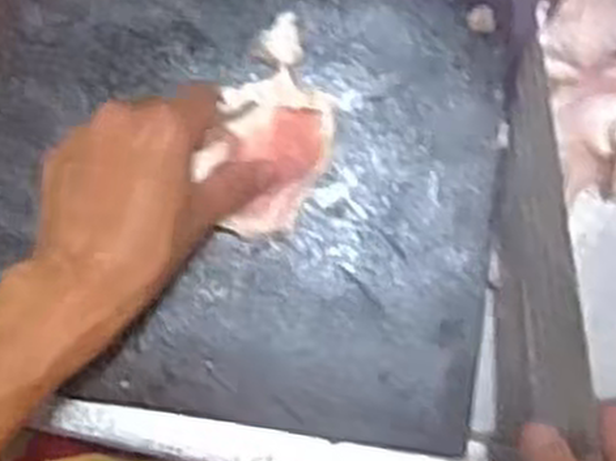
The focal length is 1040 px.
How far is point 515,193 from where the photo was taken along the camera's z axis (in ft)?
1.86

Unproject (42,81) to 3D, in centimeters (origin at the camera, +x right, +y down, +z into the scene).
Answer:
(-14.8, -8.3, 56.8)

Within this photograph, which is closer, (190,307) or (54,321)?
(54,321)

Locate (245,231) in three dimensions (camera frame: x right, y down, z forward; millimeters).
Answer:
(-33, 1, 550)

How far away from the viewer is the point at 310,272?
22.21 inches

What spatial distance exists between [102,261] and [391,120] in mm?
192

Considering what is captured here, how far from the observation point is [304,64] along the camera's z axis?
1.861 ft

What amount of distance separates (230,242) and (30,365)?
0.16 meters

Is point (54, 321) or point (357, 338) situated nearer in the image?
point (54, 321)

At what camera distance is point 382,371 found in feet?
1.85

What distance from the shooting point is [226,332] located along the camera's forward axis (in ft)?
1.84

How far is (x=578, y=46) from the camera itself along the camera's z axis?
565mm

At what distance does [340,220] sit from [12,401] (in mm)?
214

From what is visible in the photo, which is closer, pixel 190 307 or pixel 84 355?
pixel 84 355

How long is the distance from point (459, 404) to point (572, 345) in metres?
0.07

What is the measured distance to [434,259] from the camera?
1.868 ft

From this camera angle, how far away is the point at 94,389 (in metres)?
0.55

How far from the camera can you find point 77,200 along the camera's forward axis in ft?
1.53

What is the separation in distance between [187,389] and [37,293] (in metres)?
0.14

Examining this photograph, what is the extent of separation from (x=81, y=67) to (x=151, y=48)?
40 millimetres

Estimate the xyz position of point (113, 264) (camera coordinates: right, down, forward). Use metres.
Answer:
(-0.086, 0.015, 0.453)
